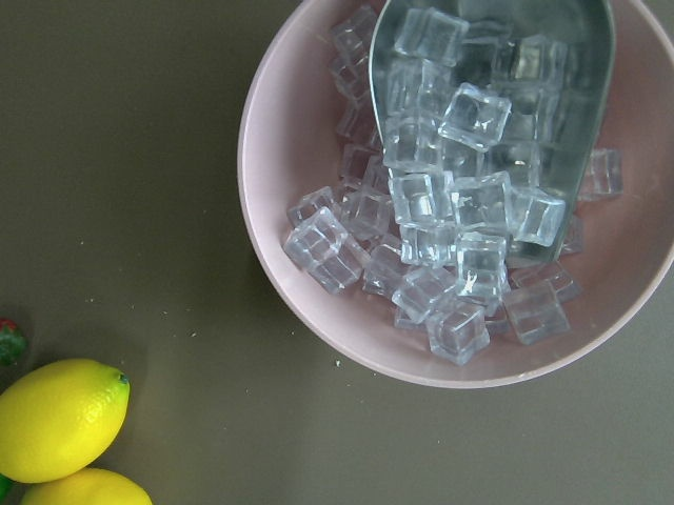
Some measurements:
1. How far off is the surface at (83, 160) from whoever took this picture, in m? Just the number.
0.325
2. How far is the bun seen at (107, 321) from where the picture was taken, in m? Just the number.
Not in view
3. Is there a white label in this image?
No
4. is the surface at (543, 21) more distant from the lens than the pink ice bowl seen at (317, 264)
No
